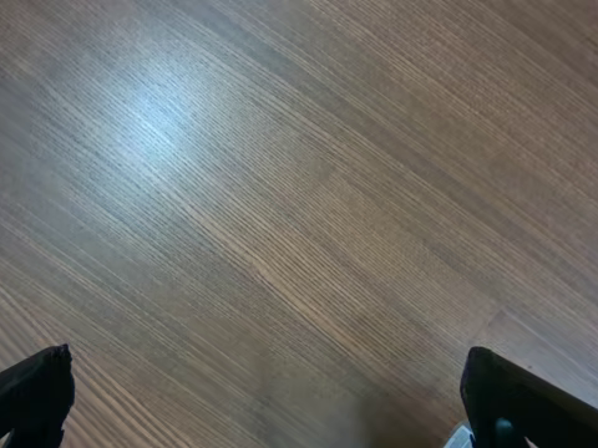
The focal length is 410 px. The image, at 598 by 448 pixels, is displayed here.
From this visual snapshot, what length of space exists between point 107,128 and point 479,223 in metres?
0.29

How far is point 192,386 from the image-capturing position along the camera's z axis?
28.8 cm

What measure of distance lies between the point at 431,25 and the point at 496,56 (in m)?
0.06

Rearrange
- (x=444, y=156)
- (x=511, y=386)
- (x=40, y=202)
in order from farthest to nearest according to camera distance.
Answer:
(x=444, y=156), (x=40, y=202), (x=511, y=386)

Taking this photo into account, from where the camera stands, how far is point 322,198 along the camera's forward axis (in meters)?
0.31

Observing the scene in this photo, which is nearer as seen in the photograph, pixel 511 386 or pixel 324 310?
pixel 511 386

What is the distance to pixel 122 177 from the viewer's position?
291 mm

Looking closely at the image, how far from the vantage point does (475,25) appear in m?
0.33

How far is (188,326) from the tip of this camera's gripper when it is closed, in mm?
212

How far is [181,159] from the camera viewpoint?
296 mm

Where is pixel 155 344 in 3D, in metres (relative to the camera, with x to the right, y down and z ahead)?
(-0.105, 0.087, 0.286)

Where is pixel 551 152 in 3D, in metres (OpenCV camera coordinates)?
(0.197, -0.056, 0.330)

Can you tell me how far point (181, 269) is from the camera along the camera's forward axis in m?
0.29

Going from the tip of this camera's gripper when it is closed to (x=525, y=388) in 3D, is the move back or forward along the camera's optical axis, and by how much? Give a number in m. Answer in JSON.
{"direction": "back", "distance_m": 0.019}

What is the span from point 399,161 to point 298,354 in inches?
6.46

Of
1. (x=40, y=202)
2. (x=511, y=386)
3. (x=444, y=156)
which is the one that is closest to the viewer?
(x=511, y=386)

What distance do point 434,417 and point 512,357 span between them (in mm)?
75

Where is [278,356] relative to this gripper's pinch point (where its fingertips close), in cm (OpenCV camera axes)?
(-0.8, 6.3, 20.1)

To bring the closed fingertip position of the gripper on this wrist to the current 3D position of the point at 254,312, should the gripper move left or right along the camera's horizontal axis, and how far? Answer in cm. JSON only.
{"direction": "left", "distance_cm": 2.5}

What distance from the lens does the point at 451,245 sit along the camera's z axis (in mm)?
316

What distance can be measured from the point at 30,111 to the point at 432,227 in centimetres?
31.5

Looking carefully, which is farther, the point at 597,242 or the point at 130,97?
the point at 597,242

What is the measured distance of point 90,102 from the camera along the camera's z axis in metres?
0.29

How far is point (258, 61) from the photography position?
1.011ft

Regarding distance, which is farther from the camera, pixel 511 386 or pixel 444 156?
pixel 444 156

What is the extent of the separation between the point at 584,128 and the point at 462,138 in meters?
0.10

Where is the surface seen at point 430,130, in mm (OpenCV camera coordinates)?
(101, -73, 320)
